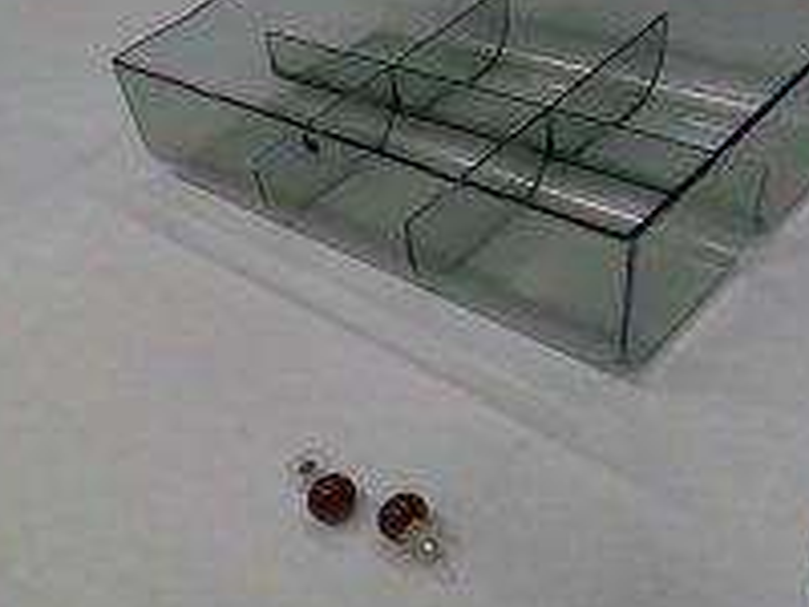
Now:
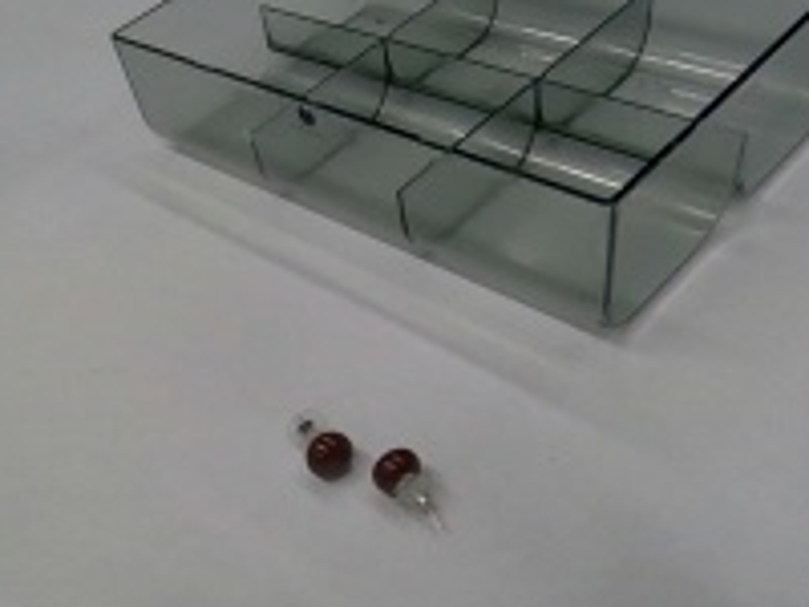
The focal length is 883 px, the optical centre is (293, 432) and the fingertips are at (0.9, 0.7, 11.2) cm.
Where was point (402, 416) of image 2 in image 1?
[408, 458]
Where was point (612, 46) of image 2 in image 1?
[625, 75]
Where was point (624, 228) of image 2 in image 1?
[643, 264]
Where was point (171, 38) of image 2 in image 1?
[173, 63]
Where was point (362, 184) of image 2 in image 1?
[367, 214]
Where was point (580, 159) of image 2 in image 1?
[594, 191]
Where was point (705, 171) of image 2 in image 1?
[726, 205]
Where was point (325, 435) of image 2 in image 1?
[328, 477]
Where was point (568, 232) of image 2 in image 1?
[581, 266]
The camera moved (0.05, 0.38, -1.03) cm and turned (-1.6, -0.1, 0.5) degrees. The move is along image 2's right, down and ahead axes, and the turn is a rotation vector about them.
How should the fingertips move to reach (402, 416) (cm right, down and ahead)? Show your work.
Same point in image 1: (408, 458)
Lens distortion: small
With the camera's turn undone = (408, 458) rotated by (1.6, 0.1, -0.5) degrees = (410, 432)
Parallax in y = 432 - 416 = 16 px
Pixels from centre = 432 - 432 = 0 px
Depth = (focal length × move down - pixels from centre × move ahead) / parallax = (883 × 0.38 - 0 × (-1.03)) / 16 = (335.54 - 0) / 16 = 335.54 / 16 = 21.0 cm
Right of the camera = (x - centre x) × depth / focal length = (402 - 293) × 21.0 / 883 = 2.6 cm
Down from the camera = (y - centre y) × depth / focal length = (416 - 432) × 21.0 / 883 = -0.4 cm
From the fingertips = (right, down, depth) - fingertips = (2.6, -0.4, 21.0) - (0.9, 0.7, 11.2) = (1.7, -1.1, 9.8) cm
Would closing now pinch that exact spot? no
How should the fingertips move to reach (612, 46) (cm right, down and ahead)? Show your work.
Same point in image 1: (625, 75)
Lens distortion: small
With the camera's turn undone = (625, 75) rotated by (1.6, 0.1, -0.5) degrees = (627, 43)
Parallax in x = 627 - 612 = 15 px
Pixels from centre = 627 - 293 = 334 px
Depth = (focal length × move right - pixels from centre × move ahead) / parallax = (883 × 0.05 - 334 × (-1.03)) / 15 = (44.15 - (-344.02)) / 15 = 388.17 / 15 = 25.9 cm
Right of the camera = (x - centre x) × depth / focal length = (612 - 293) × 25.9 / 883 = 9.4 cm
Down from the camera = (y - centre y) × depth / focal length = (46 - 432) × 25.9 / 883 = -11.3 cm
From the fingertips = (right, down, depth) - fingertips = (9.4, -11.3, 25.9) - (0.9, 0.7, 11.2) = (8.5, -12.0, 14.7) cm
Would closing now pinch that exact spot? no
